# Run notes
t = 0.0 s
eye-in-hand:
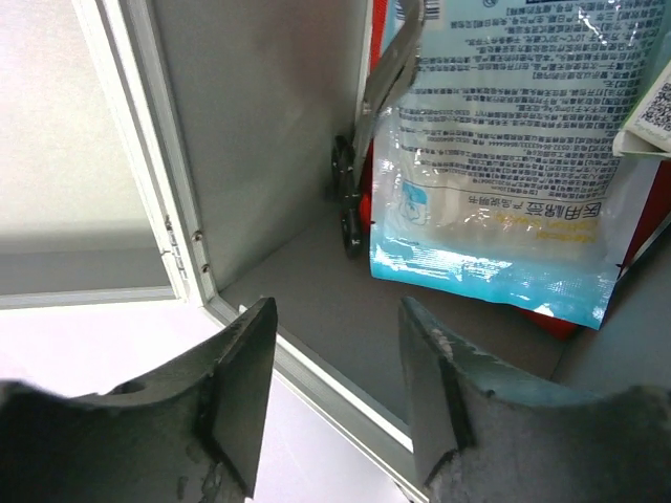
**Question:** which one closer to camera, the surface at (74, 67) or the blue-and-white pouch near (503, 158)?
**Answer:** the blue-and-white pouch near (503, 158)

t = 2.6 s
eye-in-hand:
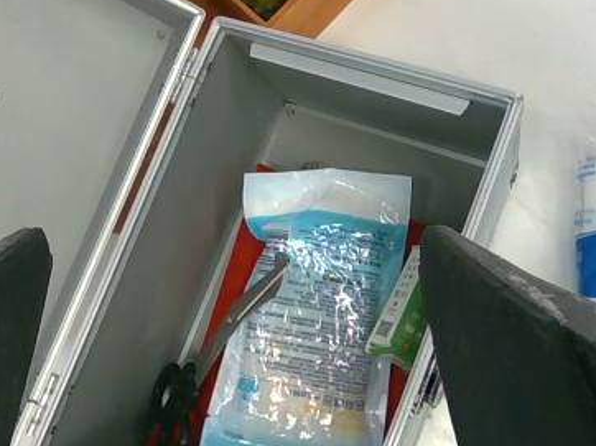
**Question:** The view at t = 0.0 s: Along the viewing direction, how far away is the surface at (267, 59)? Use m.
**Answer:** 0.155 metres

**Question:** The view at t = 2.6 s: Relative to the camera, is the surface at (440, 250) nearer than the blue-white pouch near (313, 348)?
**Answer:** yes

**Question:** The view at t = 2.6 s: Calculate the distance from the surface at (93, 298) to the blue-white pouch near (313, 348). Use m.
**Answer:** 0.116 metres

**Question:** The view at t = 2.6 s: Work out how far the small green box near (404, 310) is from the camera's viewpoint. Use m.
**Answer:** 0.333 metres

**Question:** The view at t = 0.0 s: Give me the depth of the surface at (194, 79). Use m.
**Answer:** 0.136 metres

